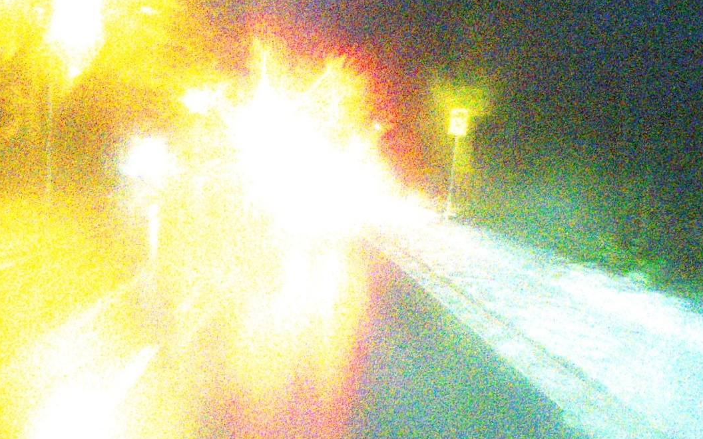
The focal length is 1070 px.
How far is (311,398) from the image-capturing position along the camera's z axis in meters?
7.37

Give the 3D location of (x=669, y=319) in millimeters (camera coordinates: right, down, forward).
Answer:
(3162, 949, 10817)

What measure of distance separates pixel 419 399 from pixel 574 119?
34646 mm

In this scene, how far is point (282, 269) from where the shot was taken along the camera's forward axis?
73.4 ft

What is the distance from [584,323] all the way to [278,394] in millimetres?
4140

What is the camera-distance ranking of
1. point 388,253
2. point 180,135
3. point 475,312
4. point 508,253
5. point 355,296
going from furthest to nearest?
point 180,135 > point 388,253 > point 508,253 > point 355,296 > point 475,312

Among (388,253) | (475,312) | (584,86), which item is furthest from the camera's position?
(584,86)

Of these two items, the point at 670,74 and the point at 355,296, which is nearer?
the point at 355,296

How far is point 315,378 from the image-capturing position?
8.05 metres

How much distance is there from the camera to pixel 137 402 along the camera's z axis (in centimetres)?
725

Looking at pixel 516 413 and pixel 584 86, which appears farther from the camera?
pixel 584 86

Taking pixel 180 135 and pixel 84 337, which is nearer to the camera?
pixel 84 337

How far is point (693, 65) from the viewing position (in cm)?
2965

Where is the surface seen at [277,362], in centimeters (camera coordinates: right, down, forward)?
(-60, 110, 877)

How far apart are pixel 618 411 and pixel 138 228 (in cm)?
5294

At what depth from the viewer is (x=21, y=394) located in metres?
7.30

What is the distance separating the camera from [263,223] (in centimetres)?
2240

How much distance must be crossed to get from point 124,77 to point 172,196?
23.1 feet

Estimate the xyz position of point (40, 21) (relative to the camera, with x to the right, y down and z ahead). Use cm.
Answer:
(-953, -578, 3249)

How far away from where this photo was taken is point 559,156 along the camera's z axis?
30.0 meters

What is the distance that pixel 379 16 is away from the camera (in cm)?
4678

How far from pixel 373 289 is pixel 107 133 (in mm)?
32986

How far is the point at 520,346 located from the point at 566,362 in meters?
1.01
